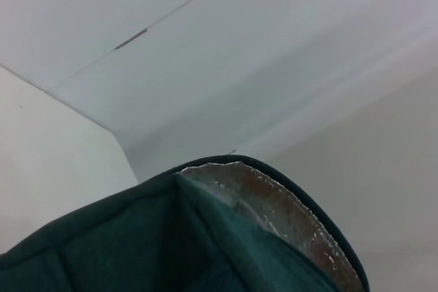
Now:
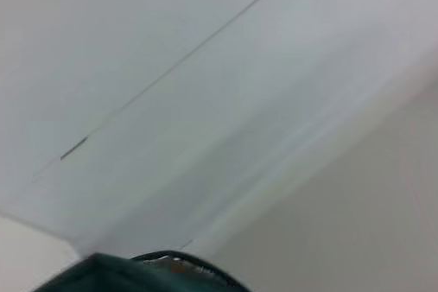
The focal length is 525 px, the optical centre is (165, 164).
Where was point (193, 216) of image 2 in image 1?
[240, 128]
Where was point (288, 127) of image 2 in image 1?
[359, 48]
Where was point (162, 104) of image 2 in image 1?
[234, 1]
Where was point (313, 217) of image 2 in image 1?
[361, 147]
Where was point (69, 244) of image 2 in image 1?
[114, 138]
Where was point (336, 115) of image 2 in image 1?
[413, 42]
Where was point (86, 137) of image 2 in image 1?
[148, 28]
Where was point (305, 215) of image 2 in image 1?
[353, 144]
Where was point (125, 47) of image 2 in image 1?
out of view
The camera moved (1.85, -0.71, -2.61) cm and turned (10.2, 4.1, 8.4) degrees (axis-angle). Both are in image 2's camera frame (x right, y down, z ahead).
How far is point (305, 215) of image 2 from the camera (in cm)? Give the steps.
In image 1: (353, 144)
Lens distortion: small
With the camera's turn undone = (353, 144) rotated by (-10.2, -4.1, -8.4) degrees = (314, 213)
Disparity in x = 314 − 305 = 9 px, too small to triangulate
Depth ≈ 152.6 cm
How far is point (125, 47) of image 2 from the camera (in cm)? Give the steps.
In image 1: out of view, so can't triangulate
Depth ≈ 55.0 cm
